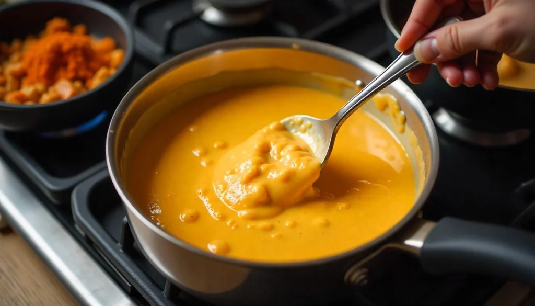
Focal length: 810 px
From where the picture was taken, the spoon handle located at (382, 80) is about 18.7 inches away.
